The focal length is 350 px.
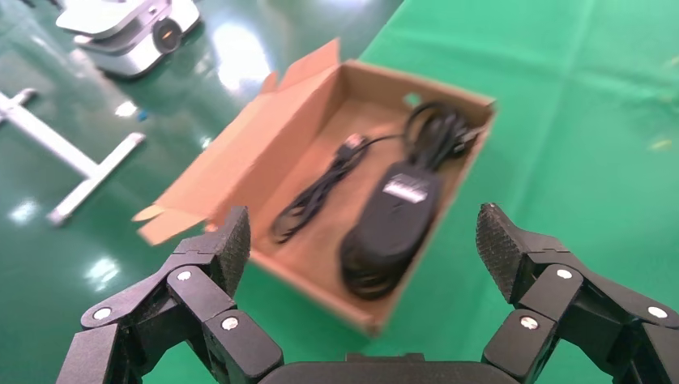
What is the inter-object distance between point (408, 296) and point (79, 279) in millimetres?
1421

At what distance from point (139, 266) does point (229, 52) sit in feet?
3.982

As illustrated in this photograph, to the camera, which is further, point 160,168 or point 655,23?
point 160,168

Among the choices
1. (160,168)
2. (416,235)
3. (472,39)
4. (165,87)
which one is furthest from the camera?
(165,87)

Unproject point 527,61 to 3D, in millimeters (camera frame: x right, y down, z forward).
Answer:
(230, -160, 427)

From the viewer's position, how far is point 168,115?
170.1 centimetres

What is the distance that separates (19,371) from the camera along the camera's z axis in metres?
1.134

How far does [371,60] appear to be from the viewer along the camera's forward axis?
0.487 metres

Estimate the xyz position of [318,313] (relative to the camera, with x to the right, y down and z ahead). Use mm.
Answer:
(-20, 110, 320)

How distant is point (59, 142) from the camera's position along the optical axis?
1.331 m

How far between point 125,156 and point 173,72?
0.577 m

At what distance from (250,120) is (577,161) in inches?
16.42

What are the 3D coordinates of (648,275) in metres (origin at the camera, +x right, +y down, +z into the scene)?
(0.250, 0.067, 0.279)

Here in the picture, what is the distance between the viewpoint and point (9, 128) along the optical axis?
1.894 m

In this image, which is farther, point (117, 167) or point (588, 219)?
point (117, 167)

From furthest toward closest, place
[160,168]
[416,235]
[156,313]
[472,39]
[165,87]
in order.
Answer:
[165,87]
[160,168]
[472,39]
[416,235]
[156,313]

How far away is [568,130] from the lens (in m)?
0.365

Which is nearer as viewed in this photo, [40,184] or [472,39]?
[472,39]

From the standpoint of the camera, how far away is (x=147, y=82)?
188.9 centimetres

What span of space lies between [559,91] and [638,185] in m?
0.132

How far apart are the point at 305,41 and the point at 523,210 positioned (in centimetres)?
172.7

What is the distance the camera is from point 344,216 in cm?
35.5

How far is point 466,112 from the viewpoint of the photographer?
0.357 metres
